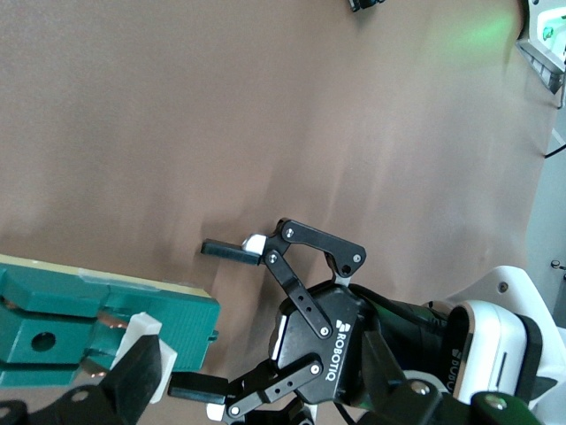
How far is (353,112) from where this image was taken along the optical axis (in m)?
0.293

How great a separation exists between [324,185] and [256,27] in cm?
12.8

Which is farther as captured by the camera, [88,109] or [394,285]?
[394,285]

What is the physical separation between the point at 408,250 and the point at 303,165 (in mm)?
174

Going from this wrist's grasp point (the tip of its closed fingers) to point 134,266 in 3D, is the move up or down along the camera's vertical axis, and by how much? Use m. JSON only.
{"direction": "up", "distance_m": 0.027}

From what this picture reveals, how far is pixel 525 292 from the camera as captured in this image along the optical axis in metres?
0.214

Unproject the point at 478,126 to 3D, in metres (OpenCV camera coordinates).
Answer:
(0.238, -0.108, 0.419)

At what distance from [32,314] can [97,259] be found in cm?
5.4

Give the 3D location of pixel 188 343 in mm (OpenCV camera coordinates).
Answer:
(-57, 77, 203)

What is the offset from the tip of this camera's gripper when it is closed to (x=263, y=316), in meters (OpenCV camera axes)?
(-0.006, 0.022, 0.108)

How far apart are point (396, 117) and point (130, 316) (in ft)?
0.921

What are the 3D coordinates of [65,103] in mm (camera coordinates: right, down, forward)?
(-113, -57, 175)

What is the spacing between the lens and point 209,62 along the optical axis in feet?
0.705

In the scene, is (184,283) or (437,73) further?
(437,73)

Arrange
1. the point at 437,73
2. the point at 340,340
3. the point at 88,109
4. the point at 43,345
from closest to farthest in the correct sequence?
the point at 43,345 < the point at 88,109 < the point at 340,340 < the point at 437,73

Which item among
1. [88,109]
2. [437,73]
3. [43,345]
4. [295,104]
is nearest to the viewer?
[43,345]

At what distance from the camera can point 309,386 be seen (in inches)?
8.21

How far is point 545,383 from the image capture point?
19.1 cm

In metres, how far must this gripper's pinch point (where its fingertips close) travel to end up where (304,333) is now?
0.051

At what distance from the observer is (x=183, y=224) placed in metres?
0.222

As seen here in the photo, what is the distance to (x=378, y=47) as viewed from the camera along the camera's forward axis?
11.77 inches

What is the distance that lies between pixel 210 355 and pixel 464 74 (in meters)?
0.392

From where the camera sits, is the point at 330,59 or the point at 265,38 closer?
the point at 265,38

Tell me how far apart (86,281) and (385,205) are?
0.263 metres

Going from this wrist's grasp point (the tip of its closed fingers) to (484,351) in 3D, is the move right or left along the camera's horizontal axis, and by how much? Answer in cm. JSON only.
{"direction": "right", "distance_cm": 11.6}

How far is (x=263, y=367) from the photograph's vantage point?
0.716 feet

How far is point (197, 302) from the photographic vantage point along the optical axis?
0.204 meters
